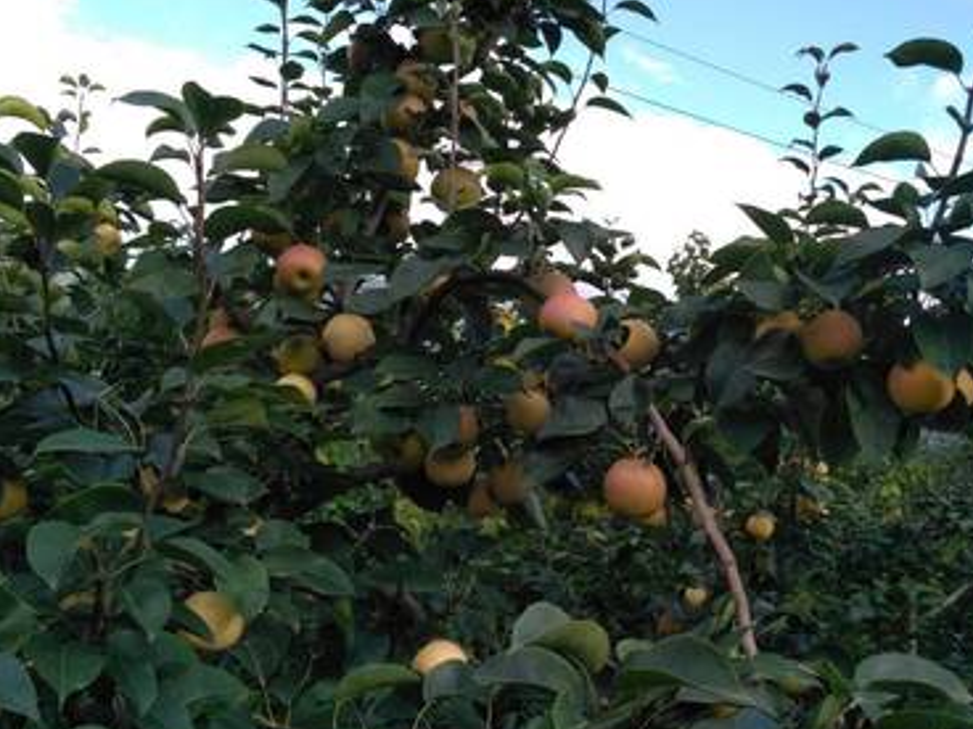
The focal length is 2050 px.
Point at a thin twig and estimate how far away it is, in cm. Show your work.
Position in the image: (704, 519)
Edge pixels: (614, 352), (757, 653)
Apparent span = sqrt((757 - 614)**2 + (653 - 352)**2) = 333 px
Real span ~ 44.0 cm
Depth = focal length * real span / apparent span = 2050 * 44.0 / 333 = 270.9 cm
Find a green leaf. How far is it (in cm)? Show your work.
Position in the image: (686, 669)
Edge pixels: (627, 659), (749, 693)
Apparent span = sqrt((749 - 627)**2 + (693 - 659)**2) = 127 px
Real span ~ 12.3 cm
Depth = focal length * real span / apparent span = 2050 * 12.3 / 127 = 198.5 cm
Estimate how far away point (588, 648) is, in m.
2.07
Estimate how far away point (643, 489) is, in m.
2.76
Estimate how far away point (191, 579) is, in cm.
237.7
